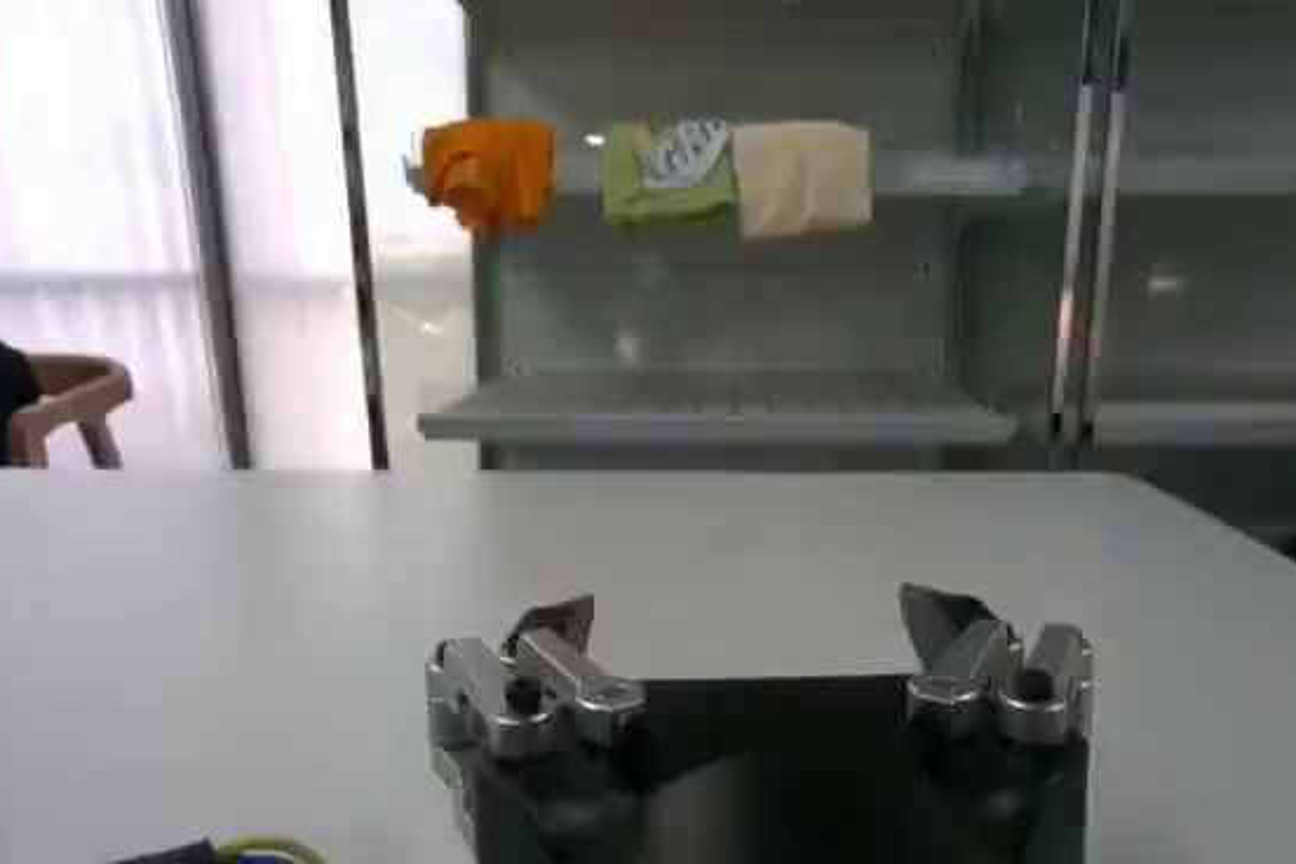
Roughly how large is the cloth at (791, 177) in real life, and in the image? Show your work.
Real span ≈ 18.7 cm
Opposite edges: (737, 182), (869, 172)
Apparent span = sqrt((869 - 737)^2 + (182 - 172)^2) = 132 px
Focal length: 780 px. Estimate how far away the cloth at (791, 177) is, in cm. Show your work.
Depth = focal length * real span / apparent span = 780 * 18.7 / 132 = 110.5 cm
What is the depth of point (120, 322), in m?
1.809
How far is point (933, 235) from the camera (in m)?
1.467
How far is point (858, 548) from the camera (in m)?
0.475
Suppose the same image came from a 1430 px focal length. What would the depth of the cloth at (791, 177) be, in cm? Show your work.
Depth = focal length * real span / apparent span = 1430 * 18.7 / 132 = 202.6 cm
